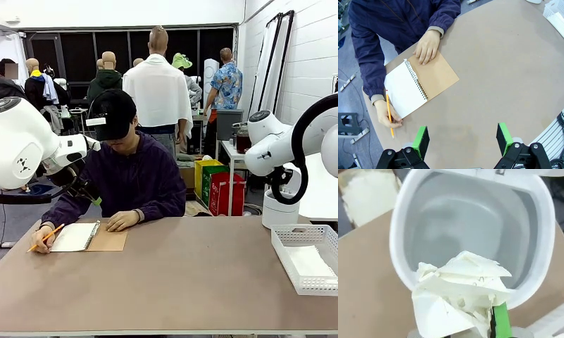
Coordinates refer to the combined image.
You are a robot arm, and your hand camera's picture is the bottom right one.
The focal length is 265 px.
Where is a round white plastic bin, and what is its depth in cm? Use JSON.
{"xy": [469, 228], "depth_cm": 30.7}
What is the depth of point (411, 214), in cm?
23.1
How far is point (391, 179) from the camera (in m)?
1.034
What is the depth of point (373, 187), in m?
1.016
